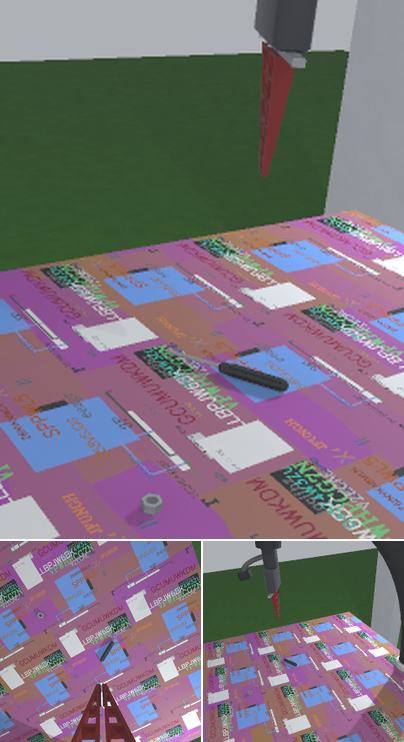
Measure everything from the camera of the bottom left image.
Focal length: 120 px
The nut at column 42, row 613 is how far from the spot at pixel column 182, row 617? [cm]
Straight line: 35.7 cm.

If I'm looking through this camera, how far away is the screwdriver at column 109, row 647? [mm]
Maybe 323 mm.

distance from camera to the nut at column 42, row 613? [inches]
The camera is 12.0 in from the nut at column 42, row 613.

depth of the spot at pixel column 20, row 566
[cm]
28.8 cm or so.

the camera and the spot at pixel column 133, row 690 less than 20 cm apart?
nope

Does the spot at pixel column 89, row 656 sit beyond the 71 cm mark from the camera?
nope

